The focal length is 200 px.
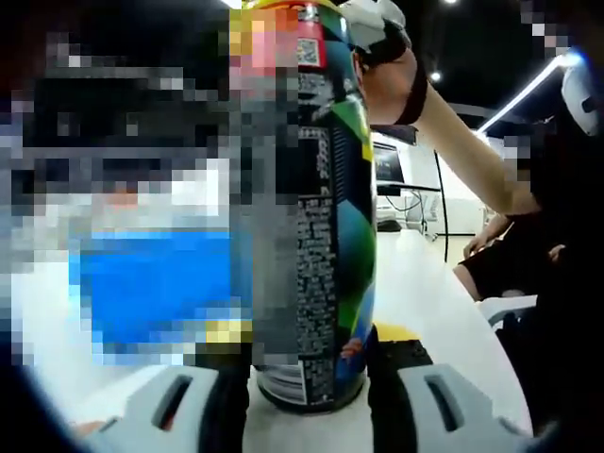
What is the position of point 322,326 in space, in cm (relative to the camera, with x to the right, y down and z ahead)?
(0.4, 3.2, 6.2)

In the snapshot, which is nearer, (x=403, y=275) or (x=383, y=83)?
(x=383, y=83)

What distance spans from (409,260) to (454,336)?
21.6 cm

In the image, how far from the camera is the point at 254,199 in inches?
2.35

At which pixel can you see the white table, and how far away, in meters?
(425, 293), 0.197 meters

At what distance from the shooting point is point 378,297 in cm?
20.4

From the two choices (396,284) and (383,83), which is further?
(396,284)

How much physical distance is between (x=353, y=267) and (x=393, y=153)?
1.148 metres

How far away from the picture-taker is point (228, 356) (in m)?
0.069

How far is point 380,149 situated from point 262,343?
3.625 feet

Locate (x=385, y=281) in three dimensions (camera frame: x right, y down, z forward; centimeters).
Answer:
(10.1, 6.7, 24.5)

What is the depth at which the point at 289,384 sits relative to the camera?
0.221ft

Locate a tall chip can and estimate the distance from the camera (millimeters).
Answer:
[316, 236], 58 millimeters

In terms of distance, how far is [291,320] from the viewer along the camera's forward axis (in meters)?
0.062

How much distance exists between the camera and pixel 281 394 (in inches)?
2.77

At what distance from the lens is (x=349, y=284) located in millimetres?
64

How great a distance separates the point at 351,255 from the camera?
0.205ft

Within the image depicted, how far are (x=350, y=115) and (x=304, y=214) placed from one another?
3.6cm

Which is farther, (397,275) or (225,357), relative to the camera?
(397,275)
